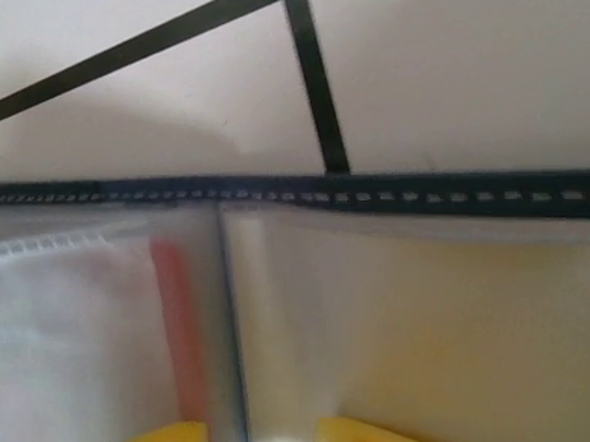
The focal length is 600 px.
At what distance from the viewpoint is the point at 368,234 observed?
84mm

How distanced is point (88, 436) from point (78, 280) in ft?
0.094

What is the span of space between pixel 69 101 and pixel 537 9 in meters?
0.079

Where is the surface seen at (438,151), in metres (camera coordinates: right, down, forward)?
(0.019, -0.009, 0.081)

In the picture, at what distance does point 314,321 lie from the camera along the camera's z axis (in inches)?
3.49

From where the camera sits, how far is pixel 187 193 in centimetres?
9.9

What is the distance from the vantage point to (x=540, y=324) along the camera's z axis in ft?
0.253

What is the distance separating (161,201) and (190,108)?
0.017 metres

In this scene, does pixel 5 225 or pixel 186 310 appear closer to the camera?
pixel 186 310

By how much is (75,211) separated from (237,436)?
0.170ft

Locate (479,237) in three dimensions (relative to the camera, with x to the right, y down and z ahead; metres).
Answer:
(0.023, 0.002, 0.078)

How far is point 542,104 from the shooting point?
0.074m

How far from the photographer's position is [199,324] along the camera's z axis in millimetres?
95

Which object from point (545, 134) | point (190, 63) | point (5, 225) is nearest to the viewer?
point (545, 134)

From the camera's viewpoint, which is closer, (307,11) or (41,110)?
(307,11)

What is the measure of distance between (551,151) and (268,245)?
0.131 feet

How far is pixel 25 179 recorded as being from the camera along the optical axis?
11.9 centimetres

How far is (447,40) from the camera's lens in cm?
7.8

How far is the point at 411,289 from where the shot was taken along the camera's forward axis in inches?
3.26

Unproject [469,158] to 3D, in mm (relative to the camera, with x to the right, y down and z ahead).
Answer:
(22, -8, 80)

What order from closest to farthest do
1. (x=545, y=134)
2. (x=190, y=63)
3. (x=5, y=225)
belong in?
1. (x=545, y=134)
2. (x=190, y=63)
3. (x=5, y=225)

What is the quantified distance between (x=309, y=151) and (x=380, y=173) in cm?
1.1
